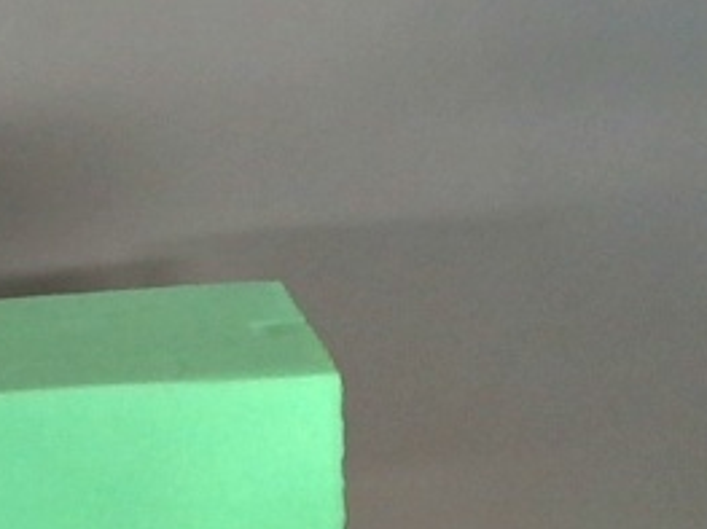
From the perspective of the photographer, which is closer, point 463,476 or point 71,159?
point 71,159

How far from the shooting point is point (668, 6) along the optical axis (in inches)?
9.95

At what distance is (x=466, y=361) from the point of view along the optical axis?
0.269 meters

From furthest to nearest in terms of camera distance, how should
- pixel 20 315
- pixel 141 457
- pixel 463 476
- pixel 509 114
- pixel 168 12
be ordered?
pixel 463 476, pixel 509 114, pixel 168 12, pixel 20 315, pixel 141 457

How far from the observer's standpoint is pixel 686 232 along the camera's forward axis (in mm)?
270

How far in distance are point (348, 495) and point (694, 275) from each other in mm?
102

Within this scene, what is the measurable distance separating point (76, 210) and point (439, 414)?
0.105m

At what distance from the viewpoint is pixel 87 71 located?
23.0cm

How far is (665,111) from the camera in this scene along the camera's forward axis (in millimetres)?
260

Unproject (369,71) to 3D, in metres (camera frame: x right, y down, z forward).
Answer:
(0.003, -0.045, 0.243)

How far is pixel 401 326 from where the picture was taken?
26.3 cm

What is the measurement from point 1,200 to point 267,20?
0.244 feet

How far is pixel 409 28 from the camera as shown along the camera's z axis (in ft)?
0.794

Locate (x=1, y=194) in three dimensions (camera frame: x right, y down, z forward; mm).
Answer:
(-82, -16, 234)

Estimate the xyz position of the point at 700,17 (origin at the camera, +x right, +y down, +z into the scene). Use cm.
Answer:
(7.9, -5.8, 25.5)

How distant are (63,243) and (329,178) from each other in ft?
0.213

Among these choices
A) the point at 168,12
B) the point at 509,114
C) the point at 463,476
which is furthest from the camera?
the point at 463,476

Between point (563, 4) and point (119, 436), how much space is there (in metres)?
0.171

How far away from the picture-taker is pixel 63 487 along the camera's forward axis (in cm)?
11.6

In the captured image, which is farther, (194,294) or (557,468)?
(557,468)

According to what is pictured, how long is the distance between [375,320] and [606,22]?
0.290ft

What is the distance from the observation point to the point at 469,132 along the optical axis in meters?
0.252

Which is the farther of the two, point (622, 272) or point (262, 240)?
point (622, 272)
